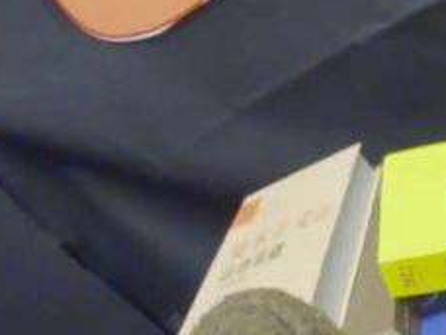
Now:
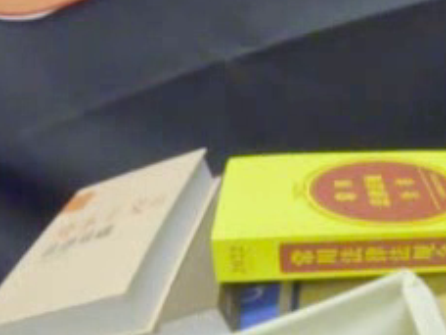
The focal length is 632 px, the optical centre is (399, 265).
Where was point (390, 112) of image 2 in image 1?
out of view
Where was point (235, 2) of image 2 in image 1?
out of view
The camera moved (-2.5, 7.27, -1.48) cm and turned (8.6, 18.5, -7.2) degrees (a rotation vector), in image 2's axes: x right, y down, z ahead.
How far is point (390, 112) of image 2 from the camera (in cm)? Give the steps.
In image 1: out of view, so can't triangulate
Estimated depth ~ 79.9 cm
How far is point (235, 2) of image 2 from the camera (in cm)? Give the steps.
In image 1: out of view, so can't triangulate
Estimated depth ~ 69.7 cm
